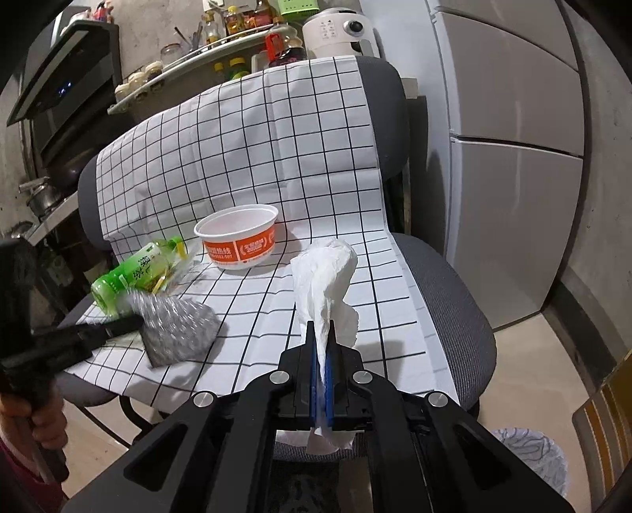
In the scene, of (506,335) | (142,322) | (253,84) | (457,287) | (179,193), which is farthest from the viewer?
(506,335)

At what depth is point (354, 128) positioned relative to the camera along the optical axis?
37.0 centimetres

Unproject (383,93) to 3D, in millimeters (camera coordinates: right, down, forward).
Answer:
(115, -310, 340)

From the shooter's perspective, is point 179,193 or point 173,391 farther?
point 179,193

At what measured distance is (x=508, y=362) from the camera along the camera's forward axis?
556 millimetres

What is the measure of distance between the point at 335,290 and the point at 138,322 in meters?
0.186

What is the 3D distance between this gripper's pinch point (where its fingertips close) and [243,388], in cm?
12.6

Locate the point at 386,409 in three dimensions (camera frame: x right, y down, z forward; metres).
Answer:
(0.020, 0.042, 0.061)

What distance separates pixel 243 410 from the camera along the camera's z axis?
0.062m

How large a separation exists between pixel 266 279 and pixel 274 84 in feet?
1.197

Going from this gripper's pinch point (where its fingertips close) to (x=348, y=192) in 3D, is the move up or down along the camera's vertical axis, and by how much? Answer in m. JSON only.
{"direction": "up", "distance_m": 0.171}

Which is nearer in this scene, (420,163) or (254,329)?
(254,329)

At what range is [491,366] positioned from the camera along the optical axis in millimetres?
173

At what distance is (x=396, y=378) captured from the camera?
18.5cm

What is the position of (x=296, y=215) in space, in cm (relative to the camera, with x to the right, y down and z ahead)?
(-4.1, -9.9, 44.6)

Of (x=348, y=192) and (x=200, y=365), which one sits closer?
(x=200, y=365)

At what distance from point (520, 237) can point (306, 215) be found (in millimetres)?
530

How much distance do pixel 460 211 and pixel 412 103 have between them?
0.287m

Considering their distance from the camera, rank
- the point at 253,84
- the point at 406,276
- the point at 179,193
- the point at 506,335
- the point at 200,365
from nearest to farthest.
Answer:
the point at 200,365, the point at 406,276, the point at 253,84, the point at 179,193, the point at 506,335

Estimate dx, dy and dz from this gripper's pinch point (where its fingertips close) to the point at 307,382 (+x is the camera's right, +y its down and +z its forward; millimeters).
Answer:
(-5, 3, -52)

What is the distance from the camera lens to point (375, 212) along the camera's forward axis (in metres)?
0.427

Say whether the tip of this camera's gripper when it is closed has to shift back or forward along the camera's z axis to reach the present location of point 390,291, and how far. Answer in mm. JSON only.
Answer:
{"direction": "forward", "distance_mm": 150}

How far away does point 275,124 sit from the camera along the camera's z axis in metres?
0.382

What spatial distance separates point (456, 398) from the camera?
0.151 m

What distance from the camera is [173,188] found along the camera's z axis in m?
0.417

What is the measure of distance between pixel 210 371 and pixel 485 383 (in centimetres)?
27.1

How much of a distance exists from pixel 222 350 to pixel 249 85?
1.515 ft
